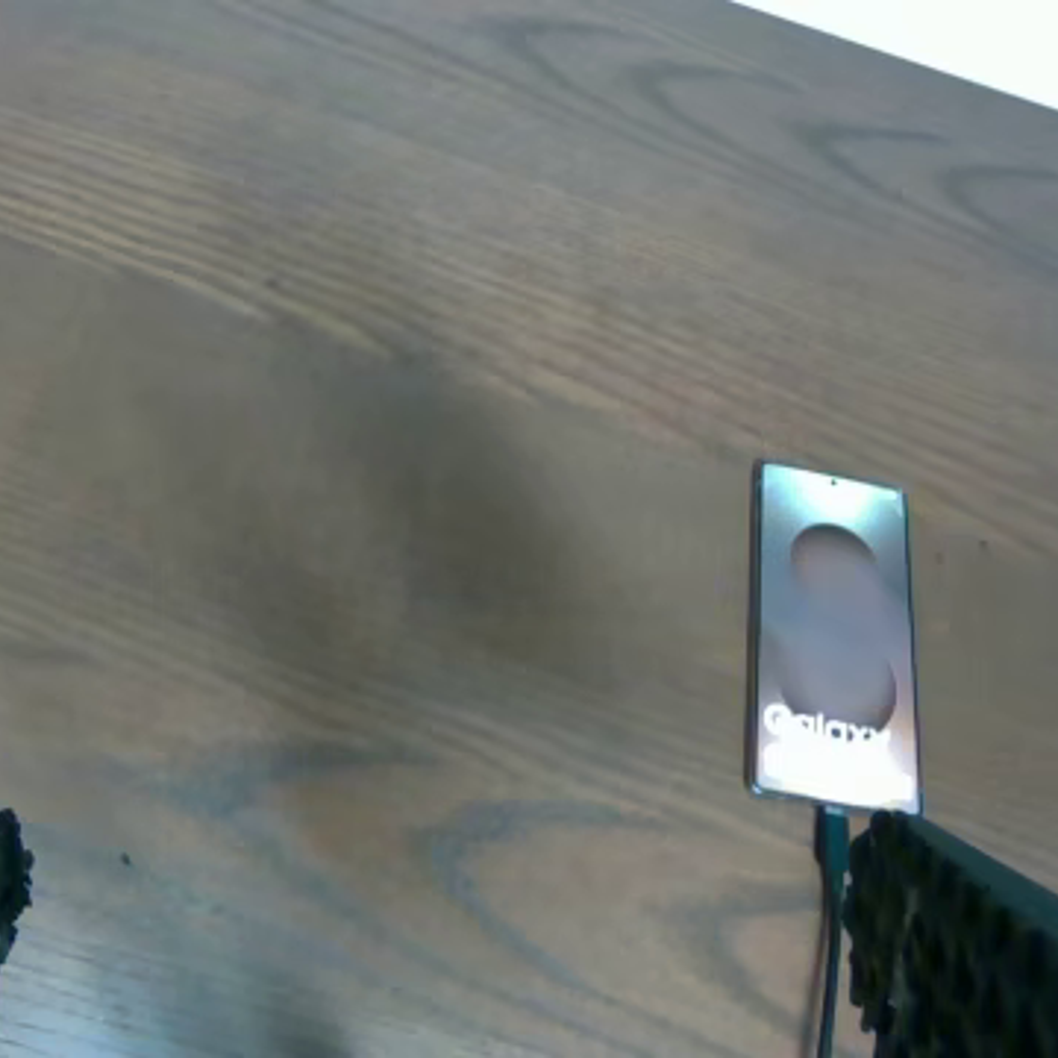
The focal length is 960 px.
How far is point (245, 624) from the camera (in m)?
0.398
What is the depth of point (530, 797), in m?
0.389
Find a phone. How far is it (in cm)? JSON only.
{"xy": [833, 745], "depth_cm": 41.7}
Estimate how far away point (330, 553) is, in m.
0.417
